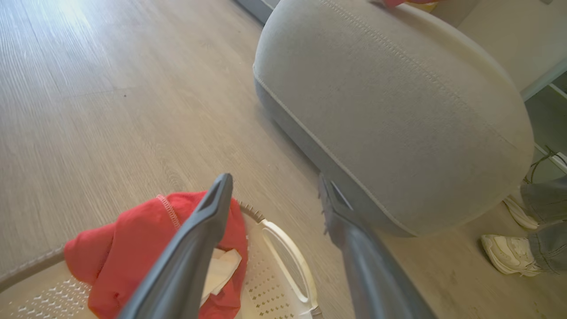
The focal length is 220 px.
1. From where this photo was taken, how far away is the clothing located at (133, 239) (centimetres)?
21.8 cm.
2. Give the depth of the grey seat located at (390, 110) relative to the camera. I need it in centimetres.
36.3 cm.
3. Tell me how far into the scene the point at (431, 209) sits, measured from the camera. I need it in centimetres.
37.3 cm.
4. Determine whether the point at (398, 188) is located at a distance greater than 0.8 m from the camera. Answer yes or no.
No.
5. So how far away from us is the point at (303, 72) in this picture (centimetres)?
44.3 cm.
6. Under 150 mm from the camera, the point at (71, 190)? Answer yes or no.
No.
